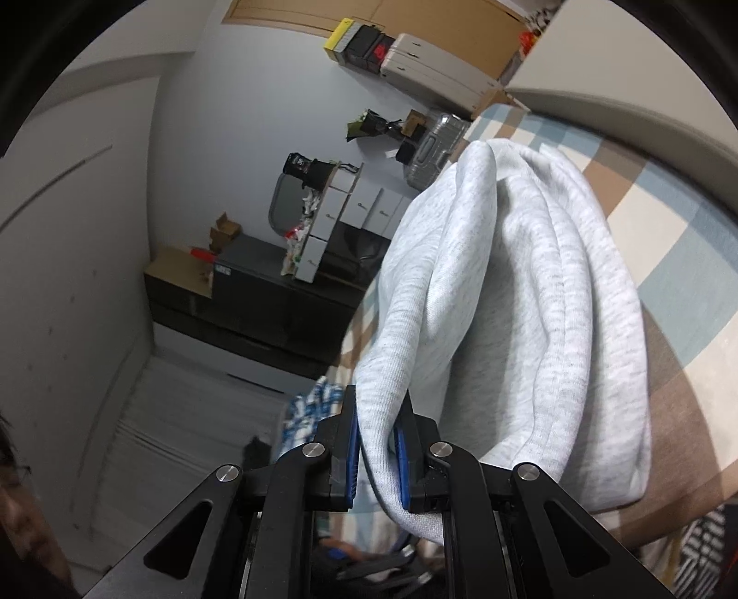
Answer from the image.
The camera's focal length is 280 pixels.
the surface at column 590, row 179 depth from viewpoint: 6.8 in
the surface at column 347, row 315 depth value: 91.7 in
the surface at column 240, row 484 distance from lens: 2.4 in
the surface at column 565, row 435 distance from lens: 4.2 in
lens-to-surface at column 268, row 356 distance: 112.0 in
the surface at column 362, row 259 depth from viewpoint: 81.9 in
